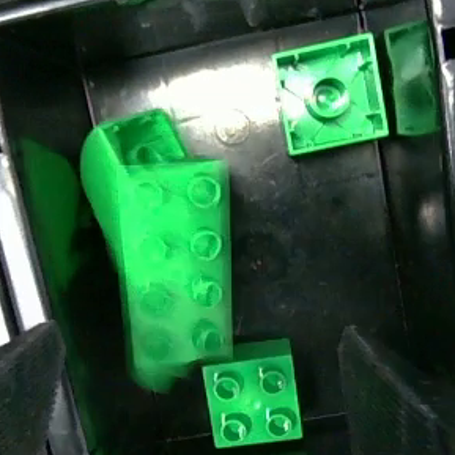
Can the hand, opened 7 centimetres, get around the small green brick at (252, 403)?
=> Yes
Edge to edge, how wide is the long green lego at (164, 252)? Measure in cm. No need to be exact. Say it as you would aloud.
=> Three centimetres
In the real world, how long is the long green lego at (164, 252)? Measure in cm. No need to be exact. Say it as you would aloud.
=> Seven centimetres
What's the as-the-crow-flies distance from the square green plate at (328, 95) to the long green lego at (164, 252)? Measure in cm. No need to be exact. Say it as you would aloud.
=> Seven centimetres
